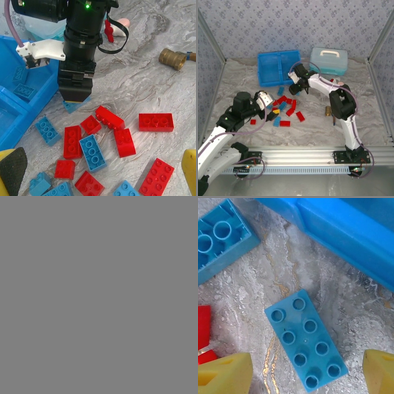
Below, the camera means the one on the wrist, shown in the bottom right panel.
1. What's the camera's distance to the tray located at (364,249)? I need it in cm.
~8.6 centimetres
2. If we only count the gripper's forward direction, how far is the light blue brick located at (305,346) from the fingertips? I need it in cm.
~2.3 centimetres
3. Is the gripper lined up with the tray located at (364,249) to within 2.5 centimetres? Reply YES or NO.
NO
